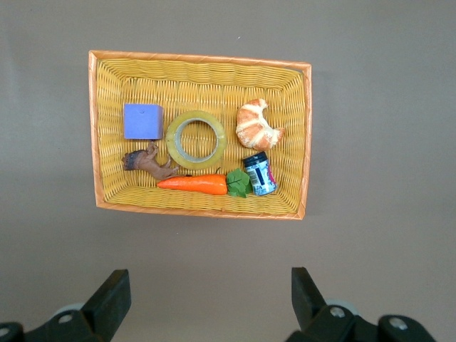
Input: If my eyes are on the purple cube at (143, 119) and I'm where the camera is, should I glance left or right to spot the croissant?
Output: Right
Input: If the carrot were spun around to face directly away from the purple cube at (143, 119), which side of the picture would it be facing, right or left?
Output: Right
